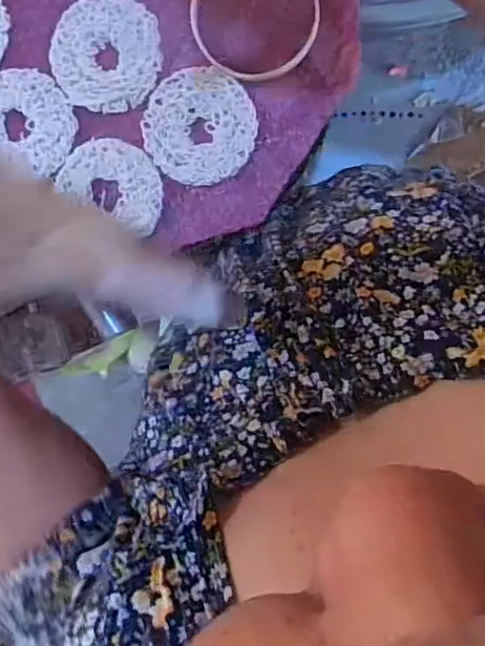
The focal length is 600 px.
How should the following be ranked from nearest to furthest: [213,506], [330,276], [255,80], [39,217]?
[39,217] → [213,506] → [330,276] → [255,80]

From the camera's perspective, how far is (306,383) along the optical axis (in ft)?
0.96

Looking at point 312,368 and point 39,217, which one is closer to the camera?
point 39,217

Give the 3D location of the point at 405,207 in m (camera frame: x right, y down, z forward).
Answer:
(0.094, -0.066, 0.338)

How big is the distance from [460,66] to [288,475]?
0.47 meters

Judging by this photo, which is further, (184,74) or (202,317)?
(184,74)

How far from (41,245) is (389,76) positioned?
461mm

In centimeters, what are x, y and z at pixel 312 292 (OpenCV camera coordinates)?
(3.9, -1.7, 33.3)

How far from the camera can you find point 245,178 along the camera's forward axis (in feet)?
1.40

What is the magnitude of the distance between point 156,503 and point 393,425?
0.398ft

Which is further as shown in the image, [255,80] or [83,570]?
[255,80]

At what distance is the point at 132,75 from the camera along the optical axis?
42.6 cm

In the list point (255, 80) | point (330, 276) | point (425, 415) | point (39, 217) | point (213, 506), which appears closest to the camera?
point (39, 217)

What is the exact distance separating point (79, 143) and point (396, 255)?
0.843 ft

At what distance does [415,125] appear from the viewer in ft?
1.90

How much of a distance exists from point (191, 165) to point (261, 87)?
0.243ft

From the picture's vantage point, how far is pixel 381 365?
0.28 m

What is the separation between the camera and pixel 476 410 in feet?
0.80

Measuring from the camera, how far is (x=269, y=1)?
1.314ft

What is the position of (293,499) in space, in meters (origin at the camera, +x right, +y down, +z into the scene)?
(0.023, 0.077, 0.271)

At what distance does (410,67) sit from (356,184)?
25.6 centimetres

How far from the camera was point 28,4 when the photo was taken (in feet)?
1.42

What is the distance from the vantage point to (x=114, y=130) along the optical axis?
0.43 metres
